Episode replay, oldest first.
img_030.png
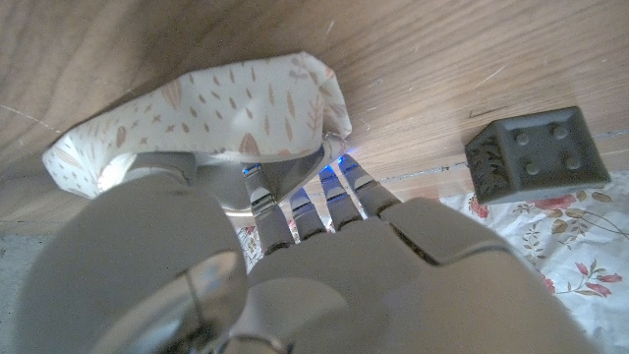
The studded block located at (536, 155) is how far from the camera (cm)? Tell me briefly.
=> Close to 15.7 cm.
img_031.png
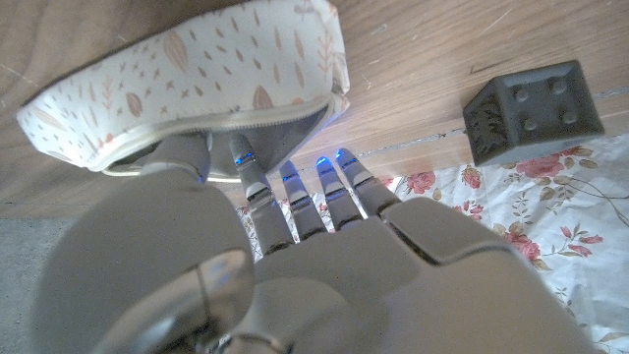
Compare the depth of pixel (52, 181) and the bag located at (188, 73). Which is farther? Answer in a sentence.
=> Pixel (52, 181) is more distant.
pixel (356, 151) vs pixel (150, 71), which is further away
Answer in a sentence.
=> That's pixel (356, 151).
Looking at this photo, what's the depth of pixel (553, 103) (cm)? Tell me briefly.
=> Depth: 15.7 cm.
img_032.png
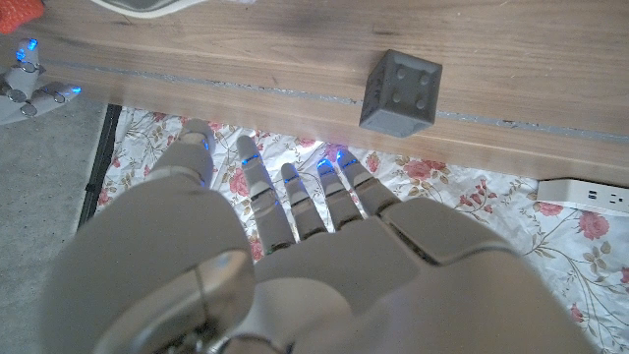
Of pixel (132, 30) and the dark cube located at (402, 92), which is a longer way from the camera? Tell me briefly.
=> Pixel (132, 30), by depth.
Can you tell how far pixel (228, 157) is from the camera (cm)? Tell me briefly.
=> Looks like 63.1 cm.
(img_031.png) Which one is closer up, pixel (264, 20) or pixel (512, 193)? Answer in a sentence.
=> Pixel (264, 20) is nearer.
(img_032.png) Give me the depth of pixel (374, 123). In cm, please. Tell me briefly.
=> 22.7 cm or so.
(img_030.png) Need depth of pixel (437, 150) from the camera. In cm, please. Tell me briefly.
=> About 21.9 cm.
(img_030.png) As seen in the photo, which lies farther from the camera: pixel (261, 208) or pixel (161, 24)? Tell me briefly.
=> pixel (261, 208)
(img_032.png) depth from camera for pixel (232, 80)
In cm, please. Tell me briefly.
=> Roughly 33.1 cm.
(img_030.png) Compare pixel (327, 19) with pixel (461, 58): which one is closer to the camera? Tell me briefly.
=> Pixel (327, 19), by the look of it.
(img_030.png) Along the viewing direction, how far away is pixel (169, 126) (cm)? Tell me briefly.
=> 8.9 cm.
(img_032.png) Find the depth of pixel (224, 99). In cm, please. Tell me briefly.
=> About 42.9 cm from the camera.
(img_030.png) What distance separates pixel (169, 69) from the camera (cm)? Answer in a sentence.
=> That's 8.9 cm.
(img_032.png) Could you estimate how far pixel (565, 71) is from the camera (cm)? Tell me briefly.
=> Roughly 18.0 cm.
